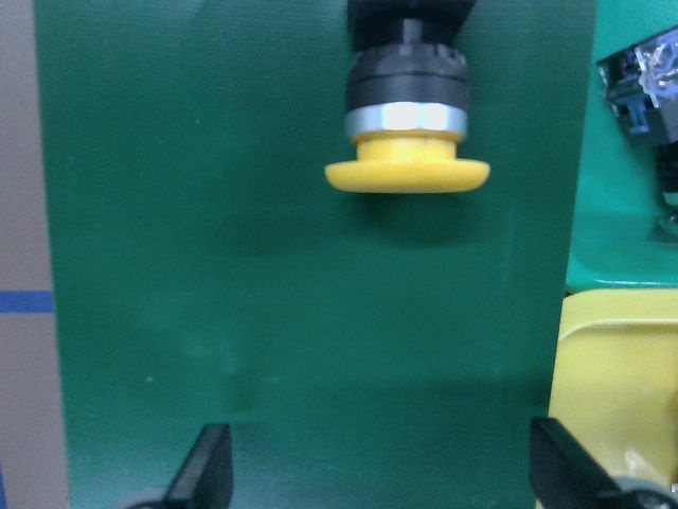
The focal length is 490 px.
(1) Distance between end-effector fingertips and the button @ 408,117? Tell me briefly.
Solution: The straight-line distance between the gripper tips and the button @ 408,117 is 4.0in.
